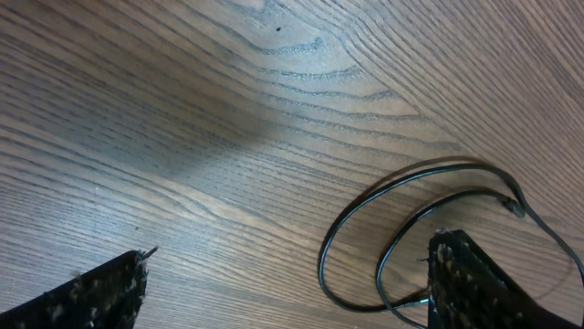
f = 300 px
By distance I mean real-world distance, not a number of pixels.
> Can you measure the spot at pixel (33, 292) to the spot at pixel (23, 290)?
0.006 meters.
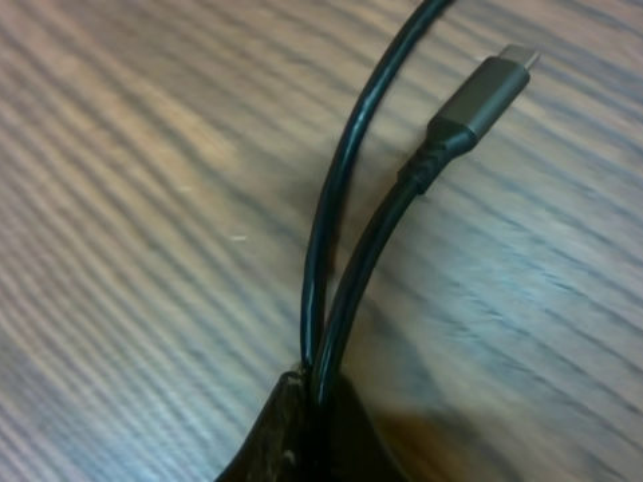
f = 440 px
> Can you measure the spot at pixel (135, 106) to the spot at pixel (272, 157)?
0.038 meters.
